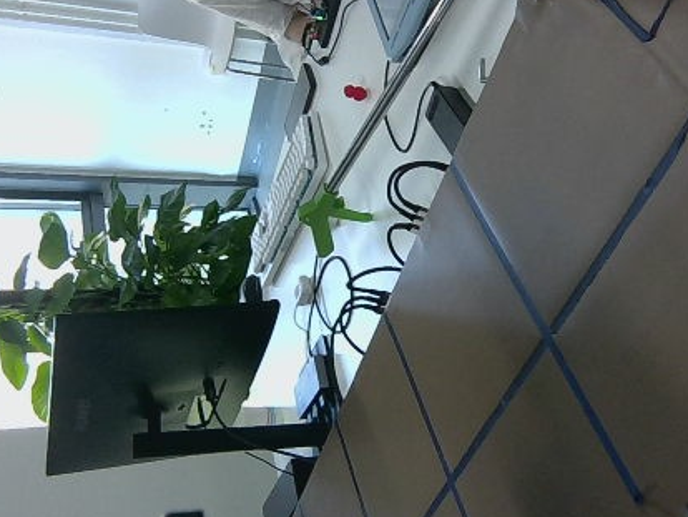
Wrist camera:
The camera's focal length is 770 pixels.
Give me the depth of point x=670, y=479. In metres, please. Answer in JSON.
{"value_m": 0.534}
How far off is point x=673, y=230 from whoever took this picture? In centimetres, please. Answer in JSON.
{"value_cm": 52.7}
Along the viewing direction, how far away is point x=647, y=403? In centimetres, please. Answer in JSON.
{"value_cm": 55.3}
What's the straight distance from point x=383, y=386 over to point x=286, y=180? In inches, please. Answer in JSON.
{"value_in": 24.5}
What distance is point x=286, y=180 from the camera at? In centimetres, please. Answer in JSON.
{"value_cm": 149.6}
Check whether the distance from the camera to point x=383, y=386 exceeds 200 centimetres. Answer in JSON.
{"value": false}
